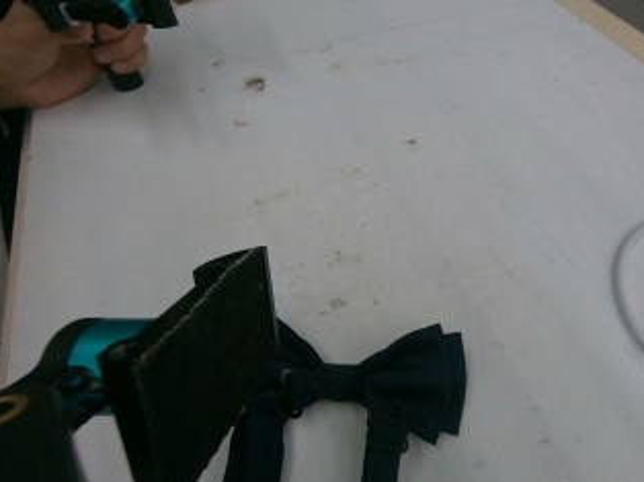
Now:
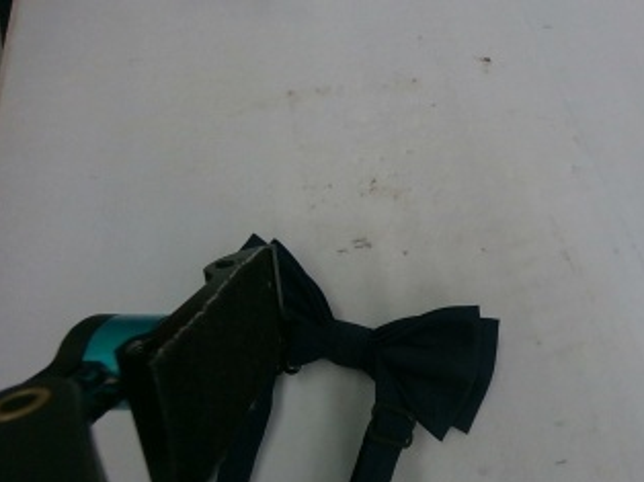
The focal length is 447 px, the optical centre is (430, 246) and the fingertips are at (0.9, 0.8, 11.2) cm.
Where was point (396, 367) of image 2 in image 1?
[382, 390]
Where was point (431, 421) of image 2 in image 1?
[422, 429]
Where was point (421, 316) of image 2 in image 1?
[394, 344]
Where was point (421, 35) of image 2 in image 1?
[356, 135]
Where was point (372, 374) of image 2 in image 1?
[363, 401]
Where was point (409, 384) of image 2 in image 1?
[396, 402]
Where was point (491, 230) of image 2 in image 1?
[442, 269]
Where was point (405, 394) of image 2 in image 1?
[393, 410]
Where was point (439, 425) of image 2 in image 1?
[430, 431]
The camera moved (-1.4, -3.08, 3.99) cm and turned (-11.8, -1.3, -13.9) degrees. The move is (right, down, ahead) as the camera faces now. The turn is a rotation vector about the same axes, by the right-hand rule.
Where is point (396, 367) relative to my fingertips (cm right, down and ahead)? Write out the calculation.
Same point in image 1: (382, 390)
Lens distortion: small
Without the rotation = (382, 390) rotated by (11.8, 1.3, 13.9) degrees = (373, 280)
Disparity in y = 280 - 367 = -87 px
Pixels from centre = 280 - 246 = 34 px
Depth = (focal length * move down - pixels from centre * move ahead) / disparity = (447 * (-3.08) - 34 * 3.99) / (-87) = (-1376.76 - 135.66) / (-87) = -1512.42 / (-87) = 17.4 cm
Right of the camera = (x - centre x) * depth / focal length = (396 - 430) * 17.4 / 447 = -1.3 cm
Down from the camera = (y - centre y) * depth / focal length = (367 - 246) * 17.4 / 447 = 4.7 cm
Offset = (right, down, depth) - fingertips = (-1.3, 4.7, 17.4) - (0.9, 0.8, 11.2) = (-2.2, 3.9, 6.2) cm
If I closed now, would that point be between the fingertips? no
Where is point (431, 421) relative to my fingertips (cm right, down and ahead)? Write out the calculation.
Same point in image 1: (422, 429)
Lens distortion: small
Without the rotation = (422, 429) rotated by (11.8, 1.3, 13.9) degrees = (402, 324)
Disparity in y = 324 - 421 = -97 px
Pixels from centre = 324 - 246 = 78 px
Depth = (focal length * move down - pixels from centre * move ahead) / disparity = (447 * (-3.08) - 78 * 3.99) / (-97) = (-1376.76 - 311.22) / (-97) = -1687.98 / (-97) = 17.4 cm
Right of the camera = (x - centre x) * depth / focal length = (431 - 430) * 17.4 / 447 = 0.0 cm
Down from the camera = (y - centre y) * depth / focal length = (421 - 246) * 17.4 / 447 = 6.8 cm
Offset = (right, down, depth) - fingertips = (0.0, 6.8, 17.4) - (0.9, 0.8, 11.2) = (-0.9, 6.0, 6.2) cm
If I closed now, would that point be between the fingertips? no
